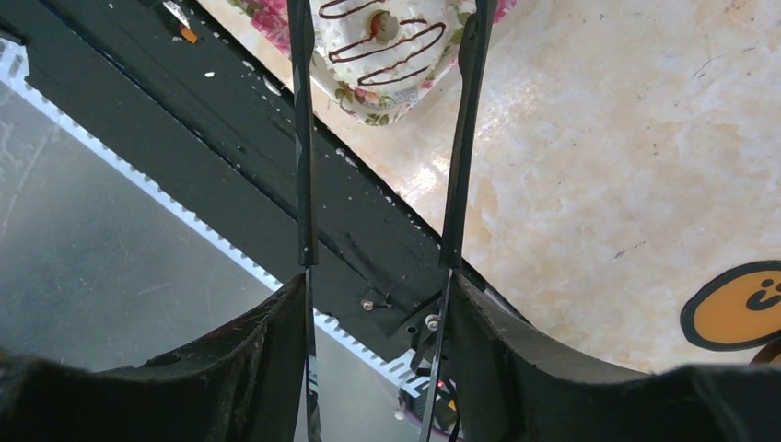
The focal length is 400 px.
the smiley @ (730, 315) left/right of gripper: right
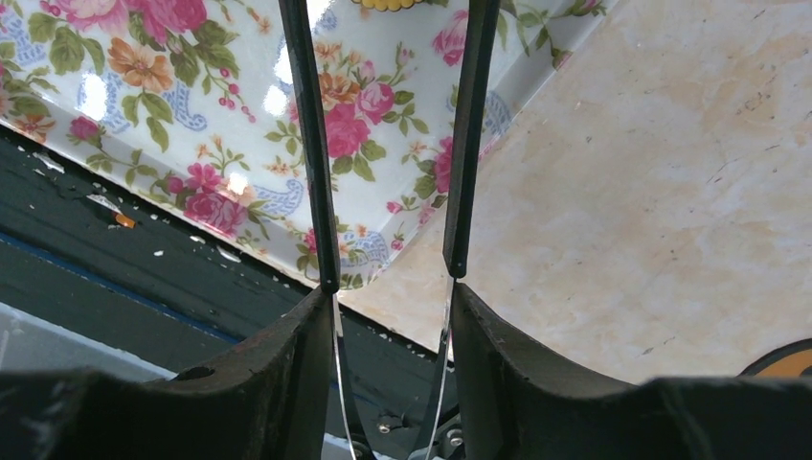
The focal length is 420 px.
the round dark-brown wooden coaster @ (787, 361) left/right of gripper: right
